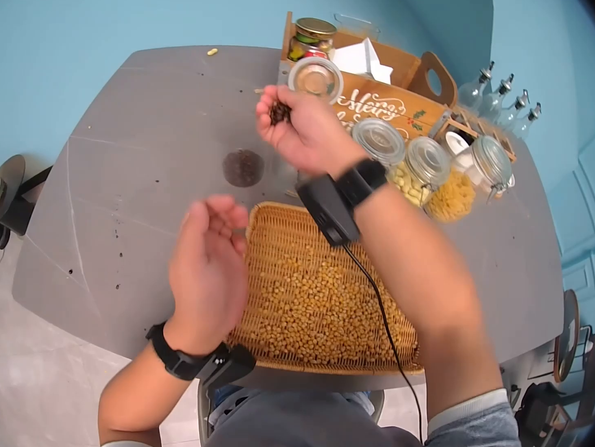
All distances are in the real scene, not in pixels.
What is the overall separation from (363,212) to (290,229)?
0.208 m

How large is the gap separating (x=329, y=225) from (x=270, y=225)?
0.211 metres

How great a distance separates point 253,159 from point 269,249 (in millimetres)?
175

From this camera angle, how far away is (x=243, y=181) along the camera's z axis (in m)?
0.442

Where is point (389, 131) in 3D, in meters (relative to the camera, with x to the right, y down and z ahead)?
(0.157, -0.151, 0.377)

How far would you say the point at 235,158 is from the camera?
1.459ft

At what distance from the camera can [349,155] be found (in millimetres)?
240

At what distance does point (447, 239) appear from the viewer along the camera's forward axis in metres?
0.213

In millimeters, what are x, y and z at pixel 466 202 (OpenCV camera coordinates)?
(358, -42, 437)

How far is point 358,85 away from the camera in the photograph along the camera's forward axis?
0.396 metres

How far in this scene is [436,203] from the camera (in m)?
0.462

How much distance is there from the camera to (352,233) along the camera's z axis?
228 millimetres

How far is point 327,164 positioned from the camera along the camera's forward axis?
0.247 metres

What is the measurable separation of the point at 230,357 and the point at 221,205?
149 millimetres

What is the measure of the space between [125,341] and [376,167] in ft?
1.438

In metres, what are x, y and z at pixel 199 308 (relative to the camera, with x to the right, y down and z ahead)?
(-0.078, 0.069, 0.183)

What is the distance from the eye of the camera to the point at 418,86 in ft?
1.680

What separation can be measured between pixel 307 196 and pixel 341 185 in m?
0.041
